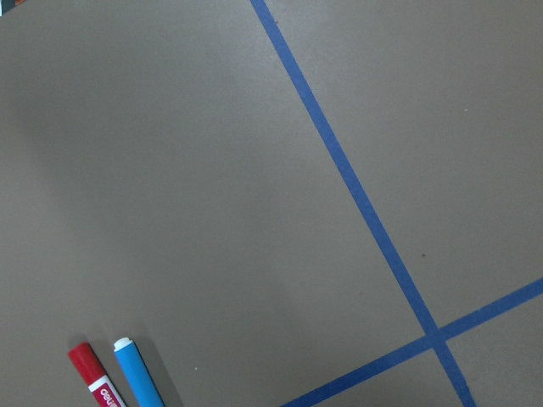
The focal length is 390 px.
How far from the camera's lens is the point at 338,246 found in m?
0.300

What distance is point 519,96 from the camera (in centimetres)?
29.5

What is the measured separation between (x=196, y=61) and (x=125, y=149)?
0.093 m

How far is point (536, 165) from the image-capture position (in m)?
0.290

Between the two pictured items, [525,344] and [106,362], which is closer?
[525,344]

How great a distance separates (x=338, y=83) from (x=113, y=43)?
0.193 metres

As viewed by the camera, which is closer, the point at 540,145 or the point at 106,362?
the point at 540,145

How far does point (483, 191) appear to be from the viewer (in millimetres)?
293

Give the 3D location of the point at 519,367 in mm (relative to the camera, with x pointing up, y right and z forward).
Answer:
(-120, 179, 281)

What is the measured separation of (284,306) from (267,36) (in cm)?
21.6

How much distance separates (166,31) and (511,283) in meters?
0.334

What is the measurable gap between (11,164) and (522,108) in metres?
0.413

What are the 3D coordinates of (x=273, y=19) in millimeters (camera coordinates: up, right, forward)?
(148, 2, 318)

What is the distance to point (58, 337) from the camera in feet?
1.037

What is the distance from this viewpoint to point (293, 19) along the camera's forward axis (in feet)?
1.039

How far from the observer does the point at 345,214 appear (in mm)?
301

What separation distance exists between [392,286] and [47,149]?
0.302 metres

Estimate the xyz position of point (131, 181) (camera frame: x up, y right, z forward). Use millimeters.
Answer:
(17, -114, 320)

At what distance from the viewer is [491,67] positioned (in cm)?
29.8

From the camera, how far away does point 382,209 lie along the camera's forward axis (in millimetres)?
299

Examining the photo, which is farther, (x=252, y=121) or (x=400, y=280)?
(x=252, y=121)
